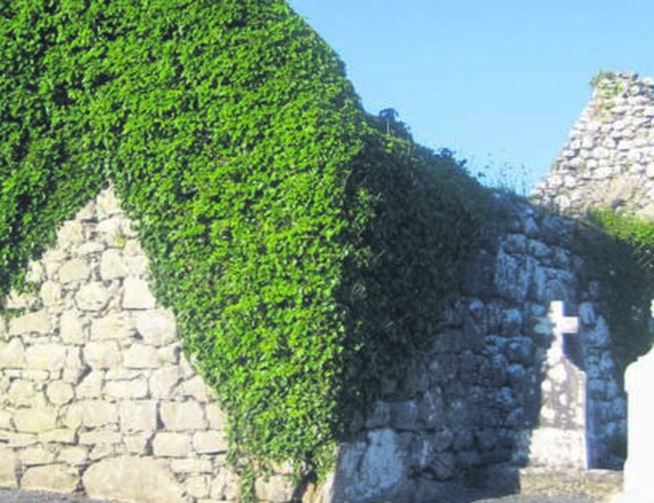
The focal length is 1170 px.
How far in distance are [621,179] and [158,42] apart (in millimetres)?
13787

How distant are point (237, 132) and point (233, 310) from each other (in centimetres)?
167

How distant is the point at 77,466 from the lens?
11.7 meters

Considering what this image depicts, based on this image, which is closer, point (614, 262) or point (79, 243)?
point (79, 243)

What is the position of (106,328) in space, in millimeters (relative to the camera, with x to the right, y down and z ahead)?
(-2205, 775, 11661)

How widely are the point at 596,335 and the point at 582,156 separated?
8222 millimetres

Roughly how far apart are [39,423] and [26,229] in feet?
6.59

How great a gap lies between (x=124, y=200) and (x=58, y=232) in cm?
91

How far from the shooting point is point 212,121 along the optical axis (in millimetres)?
11124

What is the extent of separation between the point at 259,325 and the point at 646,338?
8.06 metres

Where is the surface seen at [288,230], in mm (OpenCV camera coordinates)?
(-350, -189, 10597)

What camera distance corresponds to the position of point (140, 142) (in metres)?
11.5

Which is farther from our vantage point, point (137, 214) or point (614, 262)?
point (614, 262)

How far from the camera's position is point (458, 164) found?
13.5m

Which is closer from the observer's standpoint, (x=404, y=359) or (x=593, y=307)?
(x=404, y=359)

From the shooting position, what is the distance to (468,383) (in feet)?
44.2

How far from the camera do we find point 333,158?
1052 centimetres

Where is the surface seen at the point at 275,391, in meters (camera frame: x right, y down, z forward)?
(-0.47, 1.27, 10.67)

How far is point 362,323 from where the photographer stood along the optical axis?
1079cm

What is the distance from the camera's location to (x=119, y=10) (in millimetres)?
11803

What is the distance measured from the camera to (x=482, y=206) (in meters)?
13.6
